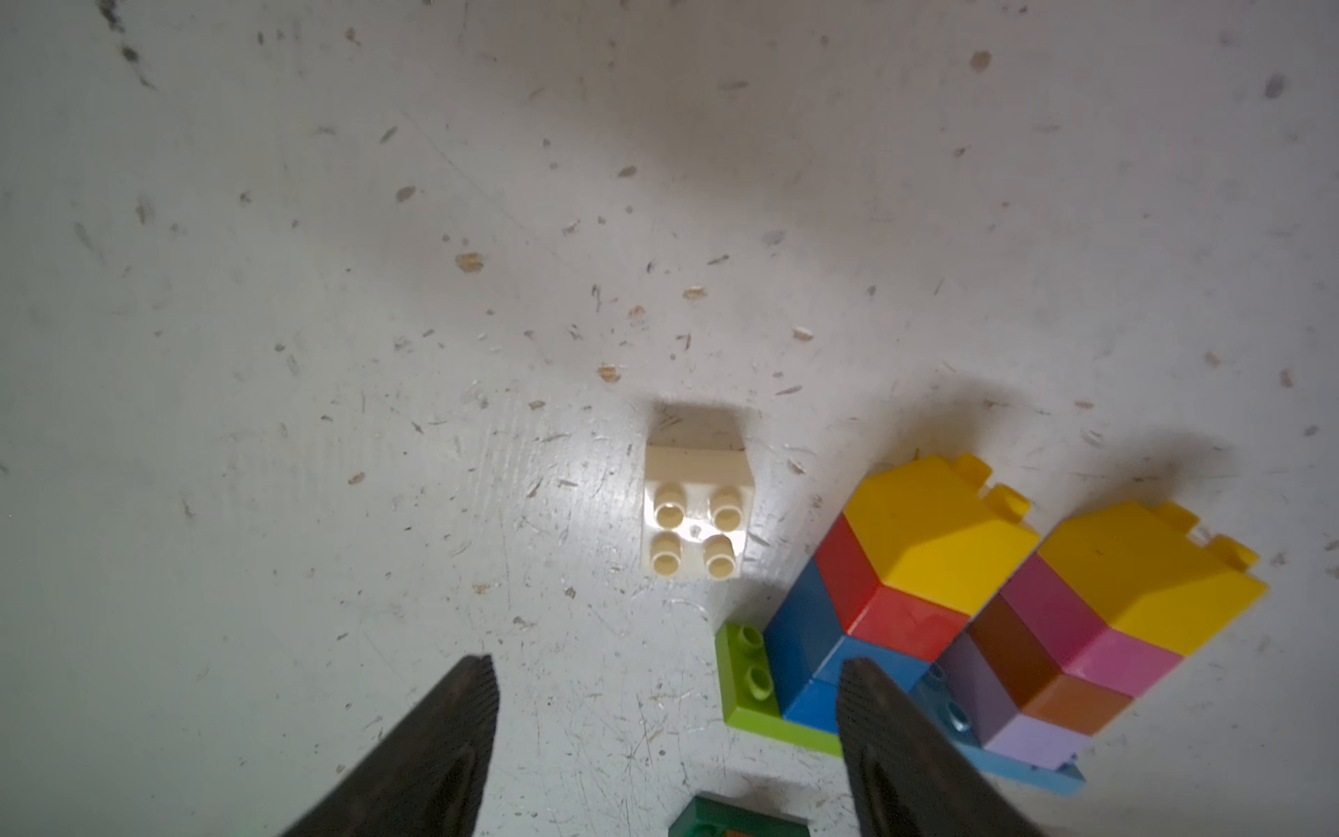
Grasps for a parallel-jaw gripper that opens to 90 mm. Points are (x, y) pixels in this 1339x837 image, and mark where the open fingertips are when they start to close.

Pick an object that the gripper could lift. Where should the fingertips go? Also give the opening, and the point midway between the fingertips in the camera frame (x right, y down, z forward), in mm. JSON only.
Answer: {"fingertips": [[609, 500], [776, 506]], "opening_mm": 53, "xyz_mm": [8, 25, 146]}

